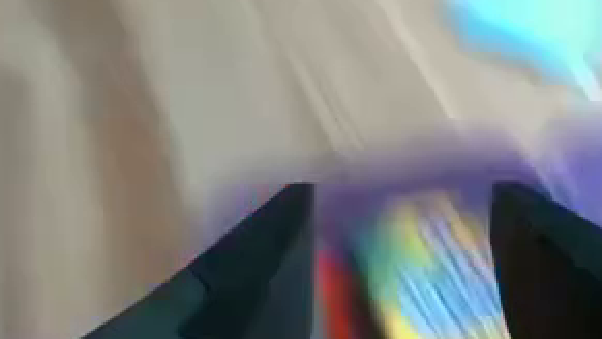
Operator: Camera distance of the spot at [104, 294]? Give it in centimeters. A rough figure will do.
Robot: 29 cm
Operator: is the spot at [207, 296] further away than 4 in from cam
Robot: nope
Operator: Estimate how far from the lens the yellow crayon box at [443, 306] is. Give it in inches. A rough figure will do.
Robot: 11 in
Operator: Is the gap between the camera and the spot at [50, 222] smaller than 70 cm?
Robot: yep
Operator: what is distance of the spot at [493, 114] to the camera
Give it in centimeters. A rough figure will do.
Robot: 34 cm
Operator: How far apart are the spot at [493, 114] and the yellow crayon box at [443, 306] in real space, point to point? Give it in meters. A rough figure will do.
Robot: 0.11 m
